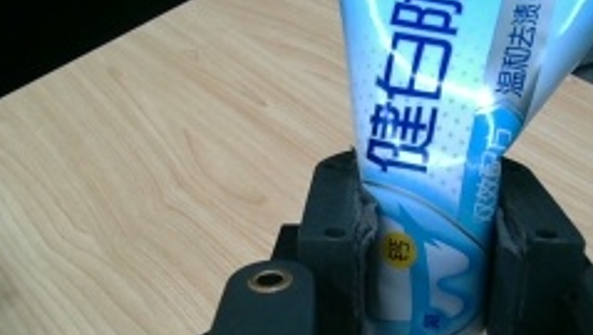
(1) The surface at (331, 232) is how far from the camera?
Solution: I'd say 78 mm.
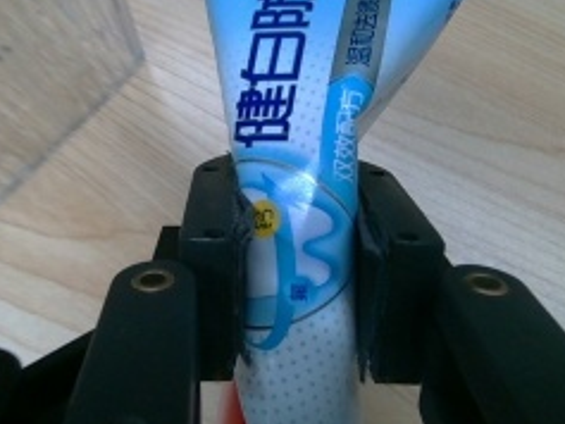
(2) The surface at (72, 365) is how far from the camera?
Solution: I'd say 69 mm.
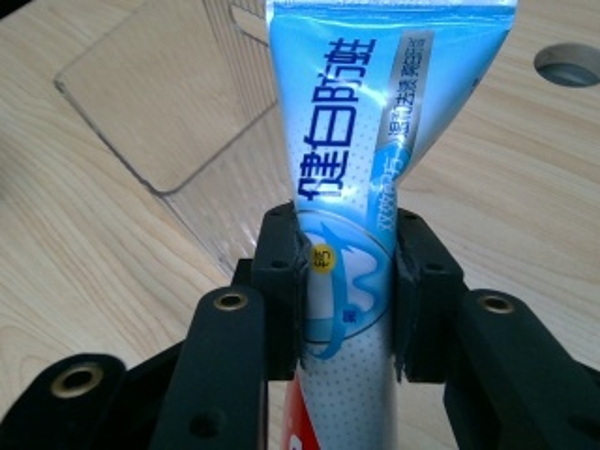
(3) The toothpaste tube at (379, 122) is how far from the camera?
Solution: I'd say 84 mm.
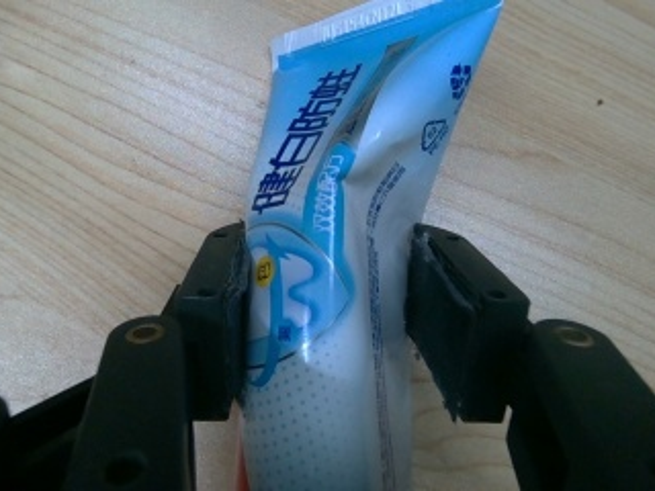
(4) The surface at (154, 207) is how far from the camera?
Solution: I'd say 110 mm.
